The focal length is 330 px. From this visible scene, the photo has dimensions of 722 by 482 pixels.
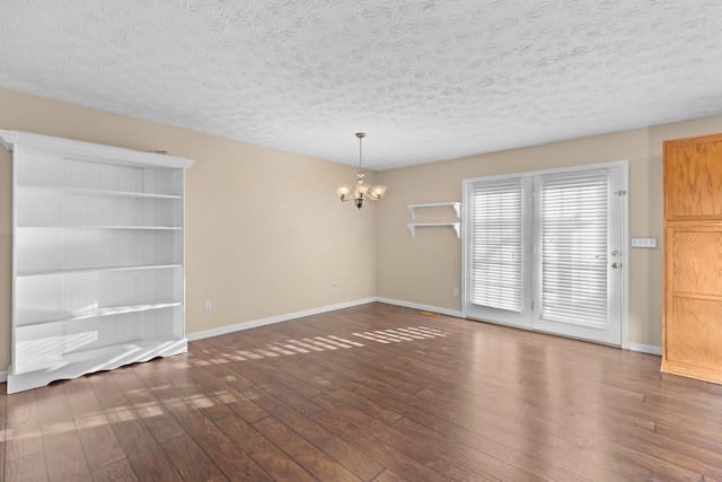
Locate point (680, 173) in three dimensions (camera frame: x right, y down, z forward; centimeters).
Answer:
(319, -68, 333)

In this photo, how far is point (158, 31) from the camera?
216 cm

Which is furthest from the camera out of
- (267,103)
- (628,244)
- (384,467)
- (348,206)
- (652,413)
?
(348,206)

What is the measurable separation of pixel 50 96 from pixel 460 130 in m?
4.31

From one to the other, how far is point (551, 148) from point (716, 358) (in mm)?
2889

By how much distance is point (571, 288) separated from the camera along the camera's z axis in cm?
441

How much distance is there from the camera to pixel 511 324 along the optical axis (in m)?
4.96

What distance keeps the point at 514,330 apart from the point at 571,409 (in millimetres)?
2314

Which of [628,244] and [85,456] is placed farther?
[628,244]

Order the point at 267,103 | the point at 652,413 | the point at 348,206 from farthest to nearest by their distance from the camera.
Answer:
the point at 348,206, the point at 267,103, the point at 652,413

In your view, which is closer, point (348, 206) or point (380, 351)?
point (380, 351)

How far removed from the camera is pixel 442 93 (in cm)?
307

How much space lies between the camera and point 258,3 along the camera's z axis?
1.89 m

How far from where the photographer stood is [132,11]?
6.46 feet

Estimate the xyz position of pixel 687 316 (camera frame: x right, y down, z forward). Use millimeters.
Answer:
(3251, 752, 3318)

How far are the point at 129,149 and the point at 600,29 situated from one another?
4217mm

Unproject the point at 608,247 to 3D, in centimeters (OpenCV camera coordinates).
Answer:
(307, 8, 413)

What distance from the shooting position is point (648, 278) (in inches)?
154

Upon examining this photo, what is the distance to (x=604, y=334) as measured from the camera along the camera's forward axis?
4172 millimetres

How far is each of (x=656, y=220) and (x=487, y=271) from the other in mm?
2095

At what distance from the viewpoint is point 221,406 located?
2.63 m

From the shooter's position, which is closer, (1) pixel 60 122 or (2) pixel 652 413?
(2) pixel 652 413

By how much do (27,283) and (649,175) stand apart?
6.61 m
